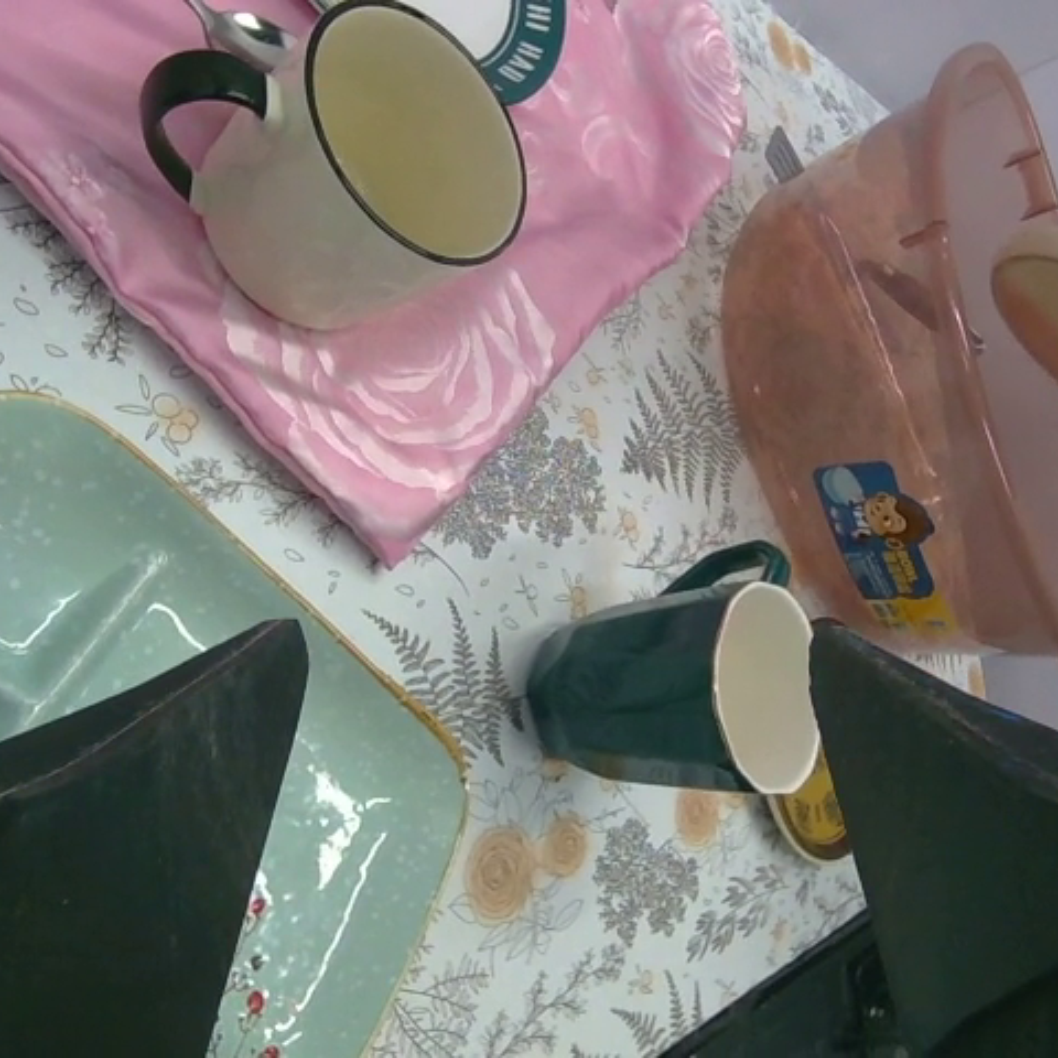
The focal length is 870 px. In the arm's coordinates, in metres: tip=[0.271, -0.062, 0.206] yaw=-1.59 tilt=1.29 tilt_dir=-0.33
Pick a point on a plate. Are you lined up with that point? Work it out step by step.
Plate: at (47, 574)
Where the gripper would land if it went straight down: (133, 701)
Offset right in the picture ≈ -0.038 m
Offset up in the picture ≈ 0.030 m
Picture right, in the arm's axes = (cos(yaw), sin(yaw)) = (cos(-1.59), sin(-1.59)) = (-0.019, -1.000)
Picture up, in the arm's axes = (-sin(yaw), cos(yaw)) = (1.000, -0.019)
Move = offset right × picture right + offset up × picture up = -0.038 × (-0.019, -1.000) + 0.030 × (1.000, -0.019) = (0.031, 0.037) m
Target = tip + move = (0.271, -0.062) + (0.031, 0.037) = (0.302, -0.025) m
Length of the move = √(0.031² + 0.037²) = 0.048 m
Lined up (within 0.02 m)? 0.048 ≥ 0.02, so no
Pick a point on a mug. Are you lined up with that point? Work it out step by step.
Mug: at (415, 166)
Where the gripper would land if it went straight down: (133, 701)
Offset right in the picture ≈ 0.050 m
Offset up in the picture ≈ 0.196 m
Picture right, in the arm's axes = (cos(yaw), sin(yaw)) = (cos(-1.59), sin(-1.59)) = (-0.019, -1.000)
Picture up, in the arm's axes = (-sin(yaw), cos(yaw)) = (1.000, -0.019)
Move = offset right × picture right + offset up × picture up = 0.050 × (-0.019, -1.000) + 0.196 × (1.000, -0.019) = (0.195, -0.054) m
Target = tip + move = (0.271, -0.062) + (0.195, -0.054) = (0.466, -0.116) m
Length of the move = √(0.195² + (-0.054)²) = 0.202 m
Lined up (within 0.02 m)? 0.202 ≥ 0.02, so no
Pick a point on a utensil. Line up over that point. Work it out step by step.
Utensil: at (243, 34)
Where the gripper would land if it went straight down: (133, 701)
Offset right in the picture ≈ -0.004 m
Offset up in the picture ≈ 0.249 m
Picture right, in the arm's axes = (cos(yaw), sin(yaw)) = (cos(-1.59), sin(-1.59)) = (-0.019, -1.000)
Picture up, in the arm's axes = (-sin(yaw), cos(yaw)) = (1.000, -0.019)
Move = offset right × picture right + offset up × picture up = -0.004 × (-0.019, -1.000) + 0.249 × (1.000, -0.019) = (0.249, -0.001) m
Target = tip + move = (0.271, -0.062) + (0.249, -0.001) = (0.520, -0.063) m
Length of the move = √(0.249² + (-0.001)²) = 0.249 m
Lined up before the move (within 0.02 m)? 0.249 ≥ 0.02, so no
